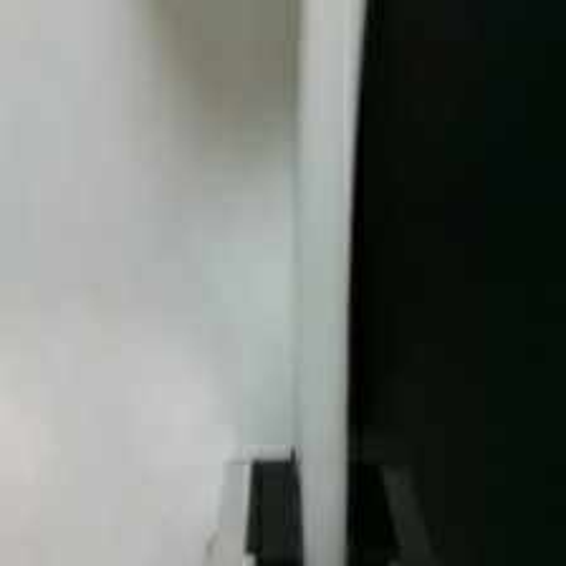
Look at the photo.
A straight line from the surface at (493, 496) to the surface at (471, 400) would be 16 millimeters long.
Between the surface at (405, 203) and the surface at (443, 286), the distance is 14 millimeters.
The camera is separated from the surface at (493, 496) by 97 millimeters.
